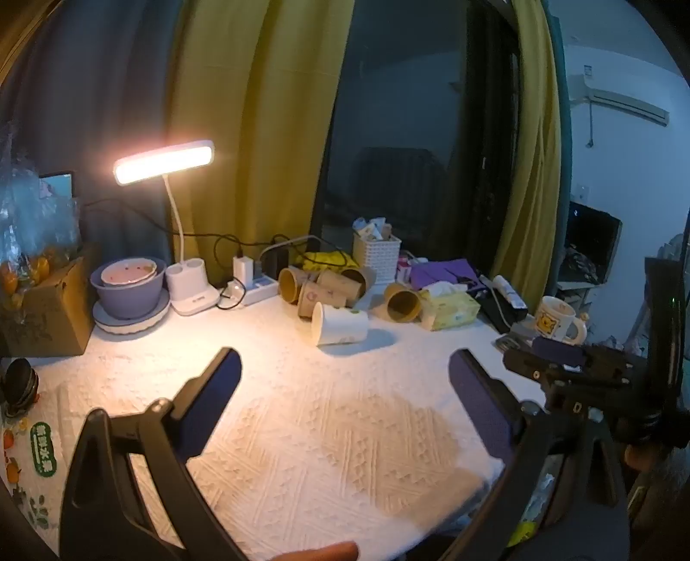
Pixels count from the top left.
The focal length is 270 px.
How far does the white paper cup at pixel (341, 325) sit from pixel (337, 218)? 520 mm
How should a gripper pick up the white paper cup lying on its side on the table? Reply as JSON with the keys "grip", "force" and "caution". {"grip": "close the jaws across the sides of the cup", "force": "light", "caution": "paper crushes easily and the cup may roll"}
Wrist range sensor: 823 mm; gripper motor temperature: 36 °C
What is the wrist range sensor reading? The wrist range sensor reads 823 mm.
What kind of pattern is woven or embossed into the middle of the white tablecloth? A geometric, zigzag-like pattern
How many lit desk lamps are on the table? One lamp
